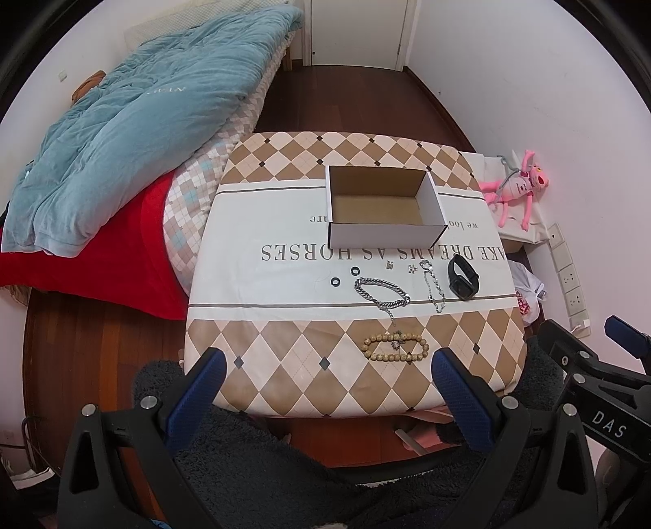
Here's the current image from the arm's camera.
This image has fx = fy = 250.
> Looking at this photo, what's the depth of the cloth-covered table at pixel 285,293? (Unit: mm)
366 mm
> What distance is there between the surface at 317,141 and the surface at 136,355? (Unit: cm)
95 cm
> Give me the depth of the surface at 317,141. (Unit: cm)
51 cm
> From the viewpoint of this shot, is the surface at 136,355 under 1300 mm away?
Yes
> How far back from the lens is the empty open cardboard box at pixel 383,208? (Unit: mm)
434 mm
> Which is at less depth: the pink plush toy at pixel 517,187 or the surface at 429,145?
The surface at 429,145
